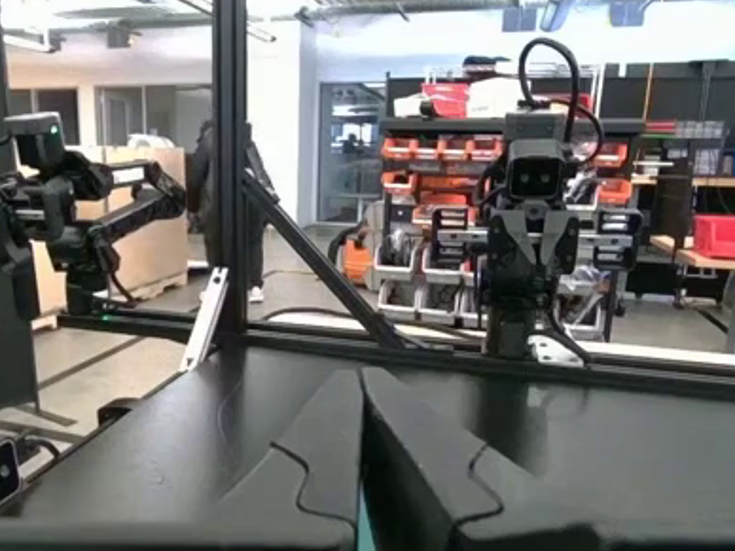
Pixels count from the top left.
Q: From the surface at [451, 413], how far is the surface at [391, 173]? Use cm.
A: 190.1
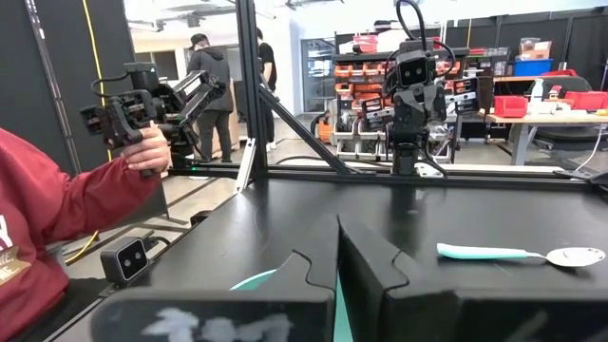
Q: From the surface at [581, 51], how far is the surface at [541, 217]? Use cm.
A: 419.8
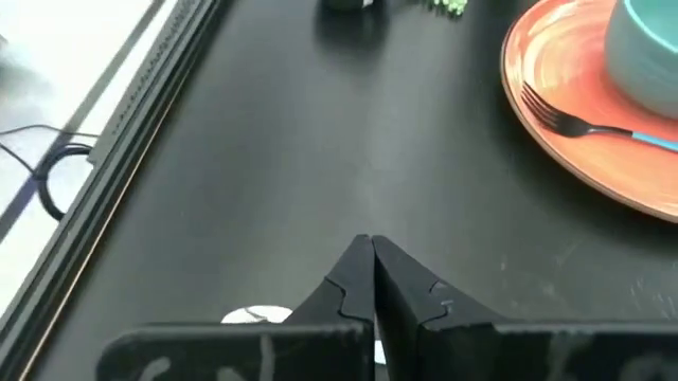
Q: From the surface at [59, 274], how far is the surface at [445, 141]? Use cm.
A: 32.6
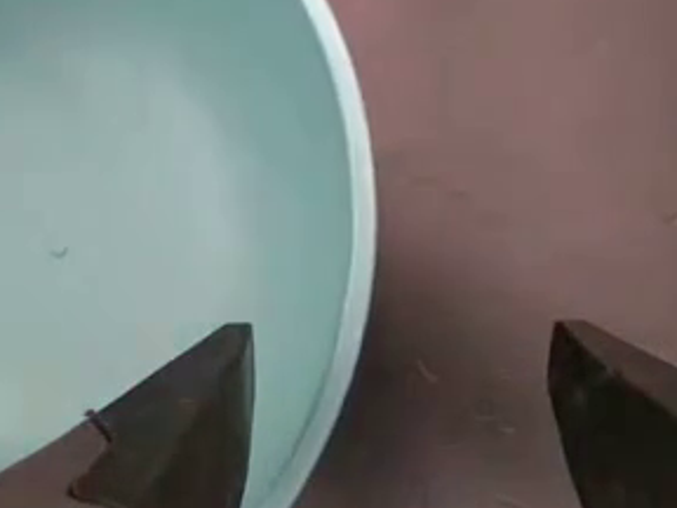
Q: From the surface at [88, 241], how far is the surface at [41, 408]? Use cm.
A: 3.8
